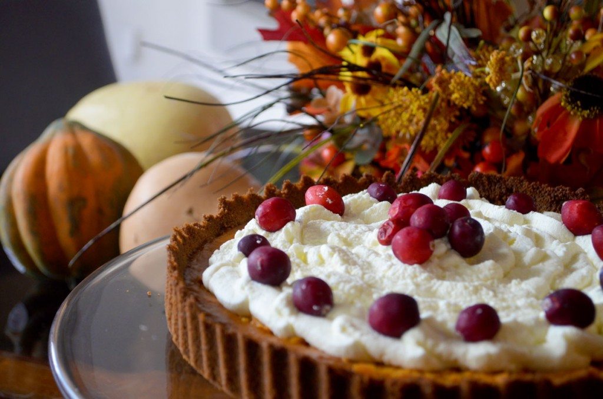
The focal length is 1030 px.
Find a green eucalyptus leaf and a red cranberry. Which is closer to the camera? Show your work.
Green eucalyptus leaf: at (416, 50), depth ≈ 50.8 cm
Red cranberry: at (394, 315), depth ≈ 37.0 cm
Comparison: 37.0 < 50.8
Answer: red cranberry
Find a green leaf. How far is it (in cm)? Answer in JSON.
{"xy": [297, 160], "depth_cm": 54.2}
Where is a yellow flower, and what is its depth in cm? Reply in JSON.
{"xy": [365, 80], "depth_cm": 53.7}
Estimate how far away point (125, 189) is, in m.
0.626
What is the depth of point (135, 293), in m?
0.475
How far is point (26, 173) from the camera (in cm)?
61.0
